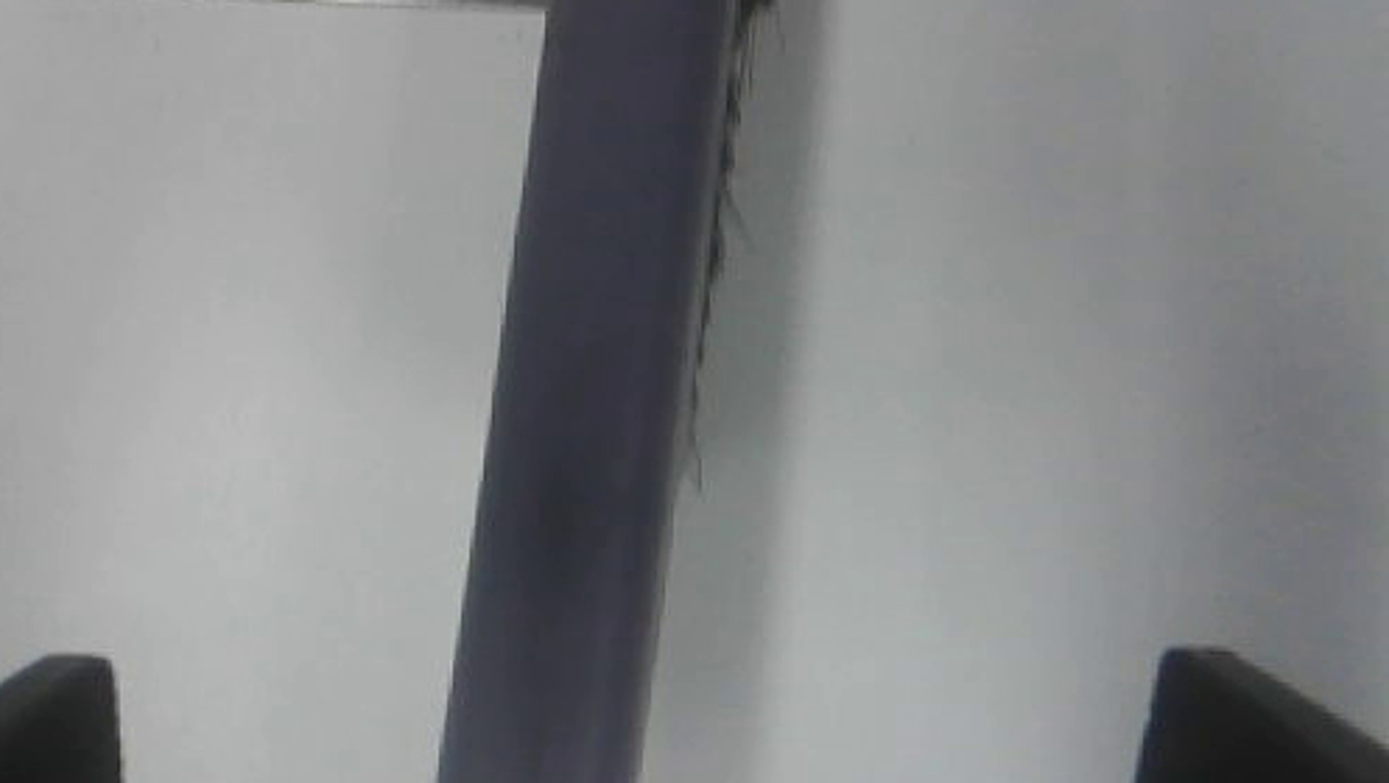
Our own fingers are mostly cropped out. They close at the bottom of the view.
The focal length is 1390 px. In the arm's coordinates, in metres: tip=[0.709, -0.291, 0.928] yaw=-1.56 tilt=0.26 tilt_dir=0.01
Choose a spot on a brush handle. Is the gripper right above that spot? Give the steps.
Brush handle: pixel (588, 490)
Spot straight below the gripper: (617, 544)
Offset right in the picture ≈ -0.004 m
Offset up in the picture ≈ 0.007 m
Picture right, in the arm's axes = (cos(yaw), sin(yaw)) = (cos(-1.56), sin(-1.56)) = (0.011, -1.000)
Picture up, in the arm's axes = (-sin(yaw), cos(yaw)) = (1.000, 0.011)
Move = offset right · picture right + offset up · picture up = -0.004 · (0.011, -1.000) + 0.007 · (1.000, 0.011) = (0.007, 0.004) m
New position = tip + move = (0.709, -0.291) + (0.007, 0.004) = (0.716, -0.287) m
Distance to move = √(0.007² + 0.004²) = 0.008 m
Lined up (within 0.02 m)? 0.008 < 0.02, so yes
